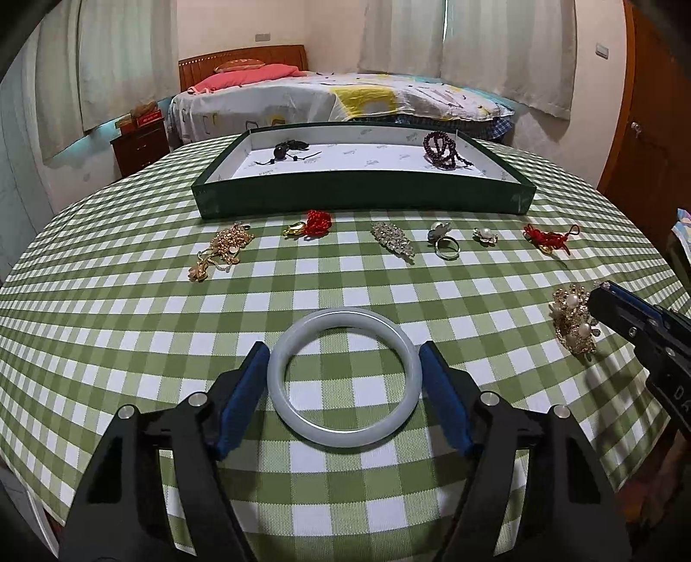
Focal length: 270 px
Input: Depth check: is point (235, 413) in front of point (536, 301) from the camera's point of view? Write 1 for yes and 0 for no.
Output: 1
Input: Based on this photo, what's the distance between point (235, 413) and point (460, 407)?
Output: approx 7.1 cm
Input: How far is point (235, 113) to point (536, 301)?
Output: roughly 108.9 cm
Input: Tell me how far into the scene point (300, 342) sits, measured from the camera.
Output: Depth: 12.6 cm.
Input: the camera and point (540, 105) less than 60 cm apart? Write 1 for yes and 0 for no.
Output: 0
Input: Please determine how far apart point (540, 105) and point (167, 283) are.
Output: It comes to 187.6 cm.
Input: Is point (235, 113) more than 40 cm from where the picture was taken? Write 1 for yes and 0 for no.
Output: 1
